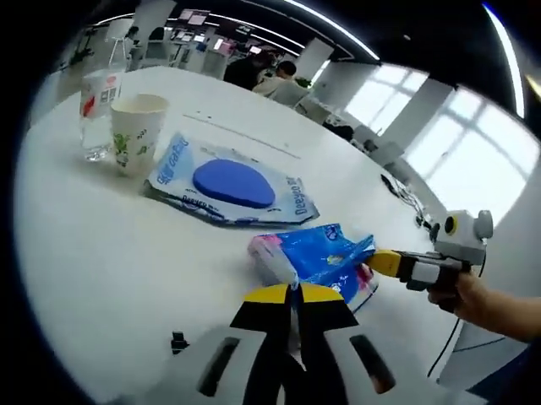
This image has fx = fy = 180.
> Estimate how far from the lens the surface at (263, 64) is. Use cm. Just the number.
150.1
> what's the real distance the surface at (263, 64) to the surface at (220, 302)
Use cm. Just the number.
218.3
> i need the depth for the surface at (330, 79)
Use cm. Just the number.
460.2
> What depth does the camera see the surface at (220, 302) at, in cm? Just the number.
12.6
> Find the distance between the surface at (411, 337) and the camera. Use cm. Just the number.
19.1
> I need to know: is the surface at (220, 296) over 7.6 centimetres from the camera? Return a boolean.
true
